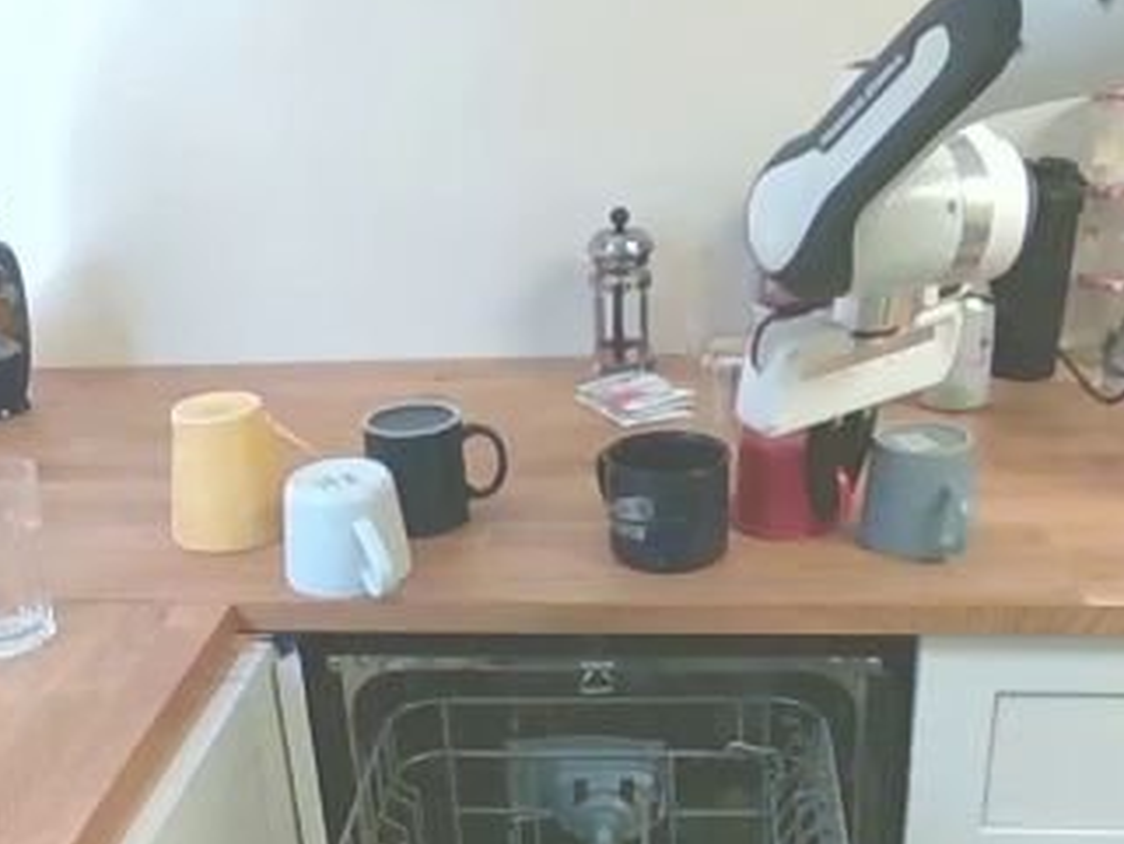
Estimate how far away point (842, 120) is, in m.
0.794
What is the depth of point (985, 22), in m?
0.690
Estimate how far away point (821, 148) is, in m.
0.813
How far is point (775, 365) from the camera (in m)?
0.974
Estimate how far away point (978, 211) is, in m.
0.849
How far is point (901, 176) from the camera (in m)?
0.779
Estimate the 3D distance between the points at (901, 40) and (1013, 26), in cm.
7.0
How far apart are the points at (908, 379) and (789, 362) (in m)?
0.137
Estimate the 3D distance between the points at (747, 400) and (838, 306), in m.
0.091
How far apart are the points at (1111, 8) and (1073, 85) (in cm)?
4.8
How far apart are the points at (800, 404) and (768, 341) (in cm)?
5.6
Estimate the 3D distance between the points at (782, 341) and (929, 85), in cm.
27.0
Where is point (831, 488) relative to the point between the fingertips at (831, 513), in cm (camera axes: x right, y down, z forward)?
-0.8, -1.9, -2.9
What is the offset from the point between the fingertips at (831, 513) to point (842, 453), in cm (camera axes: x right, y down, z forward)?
-0.3, -4.5, -4.2
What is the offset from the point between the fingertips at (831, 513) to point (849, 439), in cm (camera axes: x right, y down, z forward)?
0.1, -5.6, -4.5
